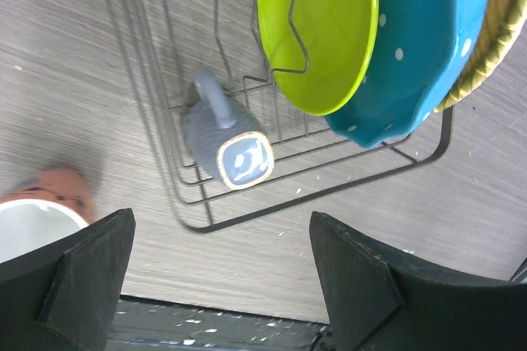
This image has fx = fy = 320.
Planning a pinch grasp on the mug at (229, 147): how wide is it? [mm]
Roughly 59 millimetres.

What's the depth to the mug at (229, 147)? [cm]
Roughly 23.0 centimetres.

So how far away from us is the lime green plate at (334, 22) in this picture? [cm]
Roughly 22.1 centimetres.

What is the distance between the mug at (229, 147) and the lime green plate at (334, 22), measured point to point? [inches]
Roughly 4.5 inches.

